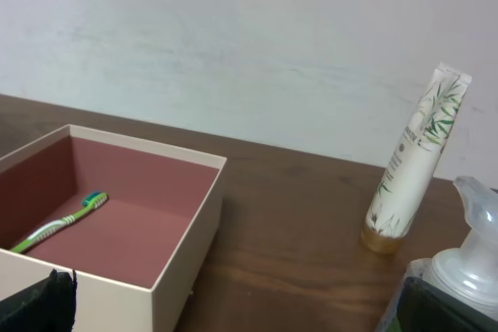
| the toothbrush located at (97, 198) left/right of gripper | left |
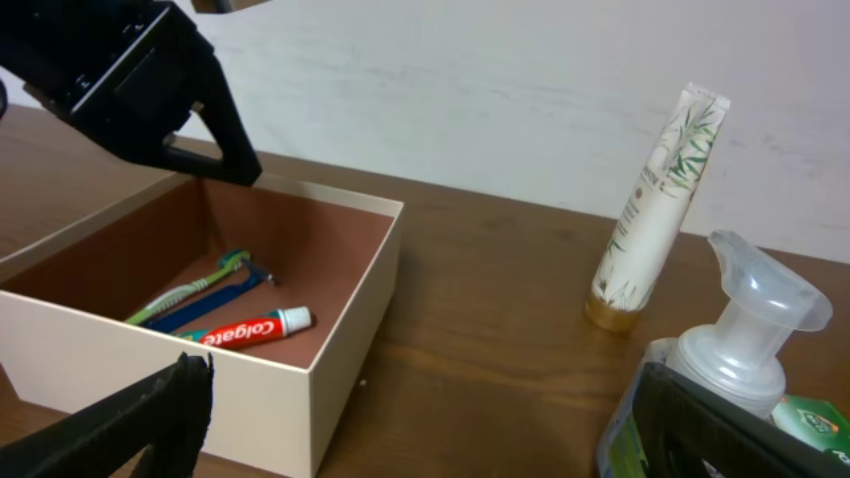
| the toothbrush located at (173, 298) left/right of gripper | left |
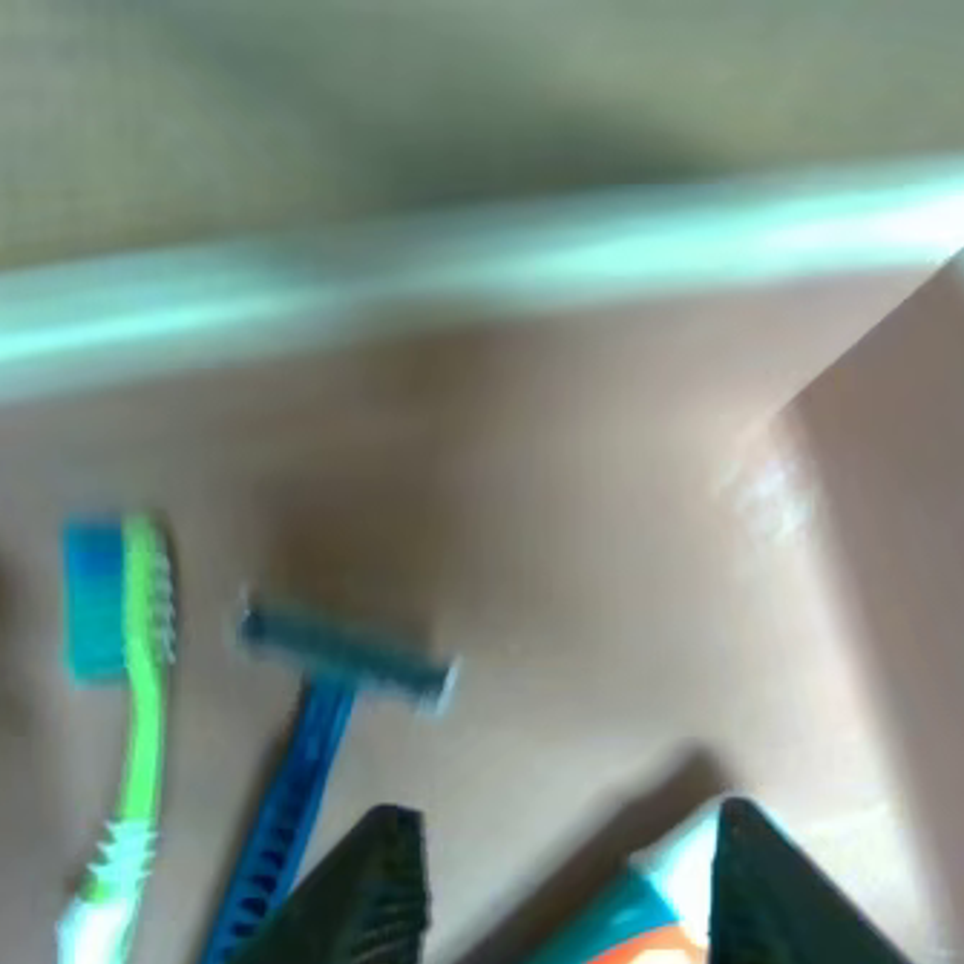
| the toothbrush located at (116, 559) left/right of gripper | left |
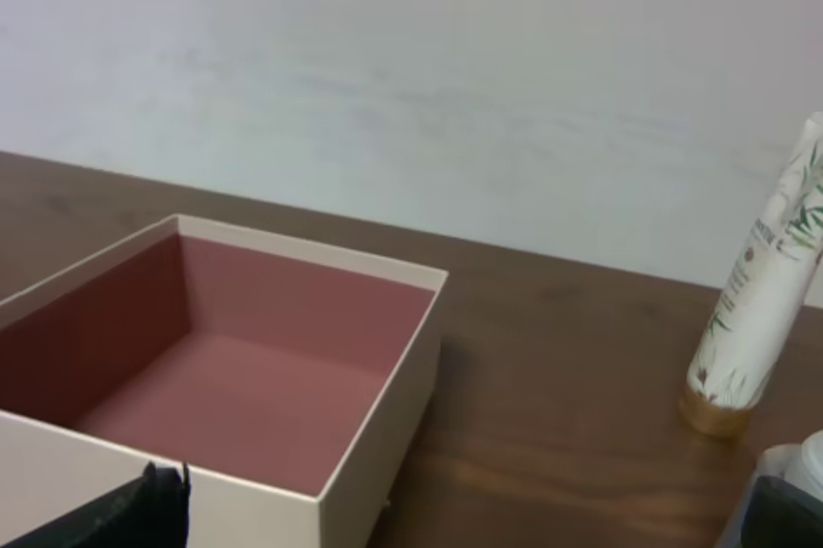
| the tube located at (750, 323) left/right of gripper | right |
